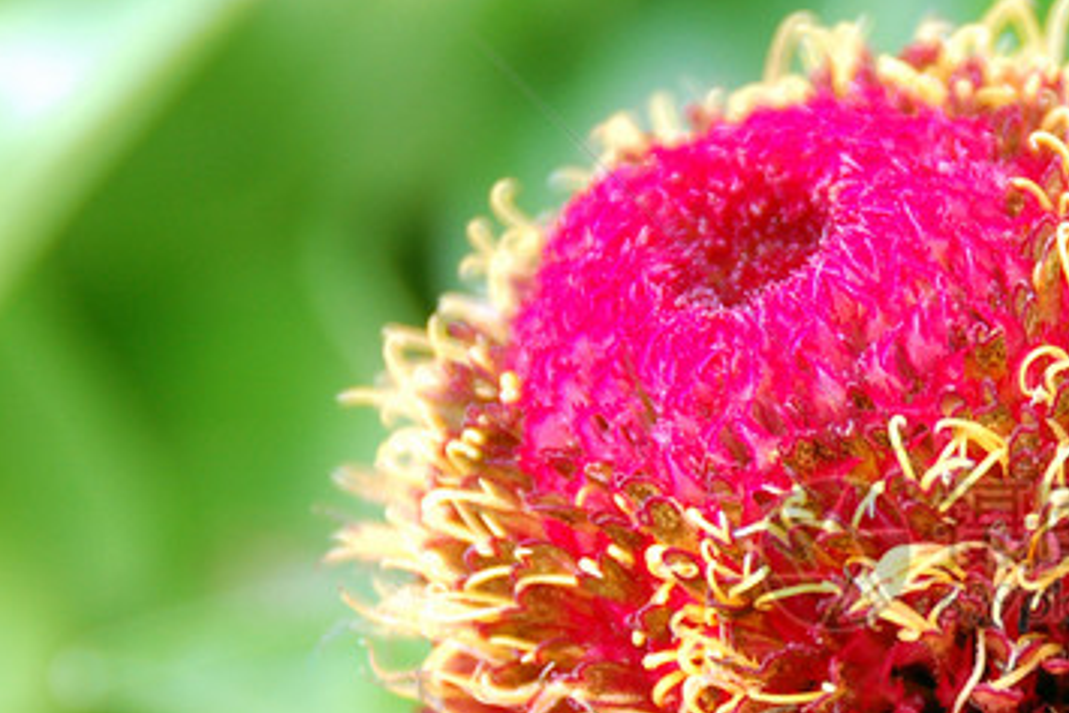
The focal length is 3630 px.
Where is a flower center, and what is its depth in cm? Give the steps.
Location: (769, 296)
Endpoints: (528, 392), (1010, 194)
Size in the image = √((1010 − 528)² + (392 − 194)²) = 521 px
Actual size ≈ 1.4 cm
Depth = focal length × actual size / size in the image = 3630 × 1.4 / 521 = 9.8 cm
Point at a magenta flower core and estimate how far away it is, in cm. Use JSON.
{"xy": [886, 521], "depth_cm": 9.5}
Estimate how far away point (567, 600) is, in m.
0.099
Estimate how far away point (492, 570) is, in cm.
10.0
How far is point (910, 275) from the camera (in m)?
0.095
